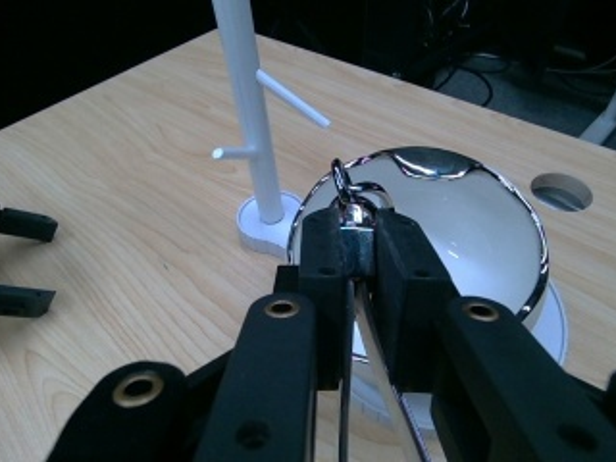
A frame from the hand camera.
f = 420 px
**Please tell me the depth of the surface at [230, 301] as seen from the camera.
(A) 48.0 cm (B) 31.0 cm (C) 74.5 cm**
(B) 31.0 cm

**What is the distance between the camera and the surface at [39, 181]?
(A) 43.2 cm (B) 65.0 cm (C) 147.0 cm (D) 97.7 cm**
(A) 43.2 cm

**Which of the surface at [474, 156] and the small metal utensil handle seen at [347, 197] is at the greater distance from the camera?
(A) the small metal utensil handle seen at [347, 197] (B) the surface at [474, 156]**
(B) the surface at [474, 156]

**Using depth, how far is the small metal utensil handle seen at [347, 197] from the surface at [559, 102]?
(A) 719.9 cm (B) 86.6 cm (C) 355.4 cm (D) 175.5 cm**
(D) 175.5 cm

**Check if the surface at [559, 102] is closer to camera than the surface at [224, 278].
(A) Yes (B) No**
(B) No

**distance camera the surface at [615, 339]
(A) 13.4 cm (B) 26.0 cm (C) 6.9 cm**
(B) 26.0 cm

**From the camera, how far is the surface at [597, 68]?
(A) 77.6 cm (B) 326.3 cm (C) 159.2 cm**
(C) 159.2 cm

